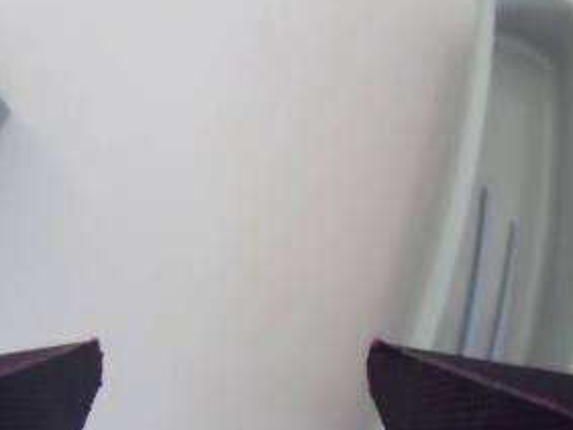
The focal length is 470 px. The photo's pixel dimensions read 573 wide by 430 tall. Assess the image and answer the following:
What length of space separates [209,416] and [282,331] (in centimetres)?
5.6

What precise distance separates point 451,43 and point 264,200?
0.576ft

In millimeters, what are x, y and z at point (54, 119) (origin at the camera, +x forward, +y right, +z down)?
(267, -148, -63)

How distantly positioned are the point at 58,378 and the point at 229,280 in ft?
0.51

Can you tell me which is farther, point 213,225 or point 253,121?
point 253,121

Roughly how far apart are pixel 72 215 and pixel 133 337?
0.263ft

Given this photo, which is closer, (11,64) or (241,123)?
(241,123)

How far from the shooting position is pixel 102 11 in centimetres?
30.3

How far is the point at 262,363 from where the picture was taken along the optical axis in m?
0.22

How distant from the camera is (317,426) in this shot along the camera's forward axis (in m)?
0.21

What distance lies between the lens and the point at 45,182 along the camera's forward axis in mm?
251

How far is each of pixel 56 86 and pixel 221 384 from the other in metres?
0.22

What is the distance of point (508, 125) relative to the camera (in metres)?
0.27

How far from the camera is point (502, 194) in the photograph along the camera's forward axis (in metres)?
0.25

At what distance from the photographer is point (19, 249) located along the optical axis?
0.23m

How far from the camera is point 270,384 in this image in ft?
0.70

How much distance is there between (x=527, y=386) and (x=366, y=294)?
174 mm

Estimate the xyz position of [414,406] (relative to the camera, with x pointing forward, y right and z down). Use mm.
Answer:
(83, 26, 37)

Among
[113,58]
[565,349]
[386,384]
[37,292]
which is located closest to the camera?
[386,384]

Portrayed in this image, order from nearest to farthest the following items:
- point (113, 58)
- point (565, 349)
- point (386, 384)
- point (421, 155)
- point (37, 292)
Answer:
1. point (386, 384)
2. point (565, 349)
3. point (37, 292)
4. point (421, 155)
5. point (113, 58)

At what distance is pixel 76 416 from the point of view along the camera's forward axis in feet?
0.28

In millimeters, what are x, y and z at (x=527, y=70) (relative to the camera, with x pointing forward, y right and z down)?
(286, 172, -102)

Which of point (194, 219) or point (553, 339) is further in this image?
point (194, 219)
